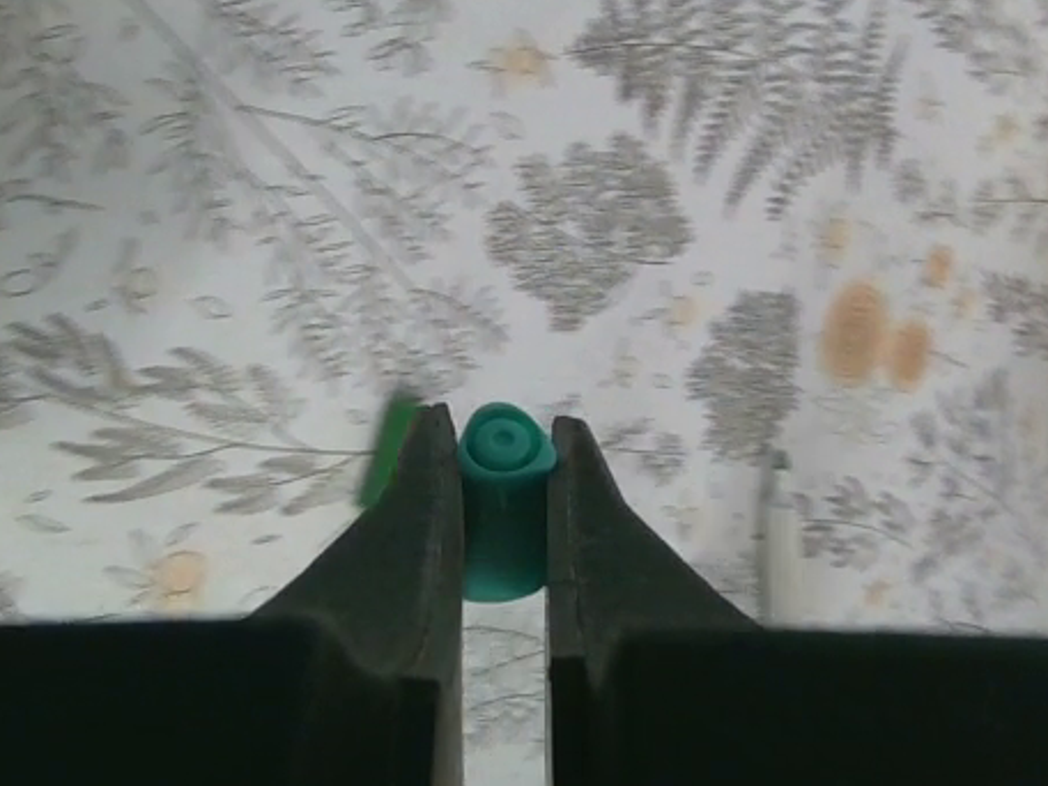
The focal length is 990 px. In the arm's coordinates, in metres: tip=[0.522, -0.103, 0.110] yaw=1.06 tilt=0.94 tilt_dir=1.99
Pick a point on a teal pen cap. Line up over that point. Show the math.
Teal pen cap: at (502, 509)
Going straight down, the gripper lands at: (246, 337)
Gap right in the picture: about -0.020 m, after correcting for the viewing angle (in raw pixels, the point is right of the landing spot)
Gap up in the picture: about 0.000 m
Picture right, in the arm's axes = (cos(yaw), sin(yaw)) = (cos(1.06), sin(1.06)) = (0.489, 0.872)
Picture up, in the arm's axes = (-sin(yaw), cos(yaw)) = (-0.872, 0.489)
Move = gap right * picture right + gap up * picture up = -0.020 * (0.489, 0.872) + 0.000 * (-0.872, 0.489) = (-0.010, -0.017) m
Goal = tip + move = (0.522, -0.103) + (-0.010, -0.017) = (0.512, -0.120) m
Length of the move = sqrt((-0.010)^2 + (-0.017)^2) = 0.01972 m
Lined up to begin with (within 0.02 m)? 0.01972 < 0.02, so yes
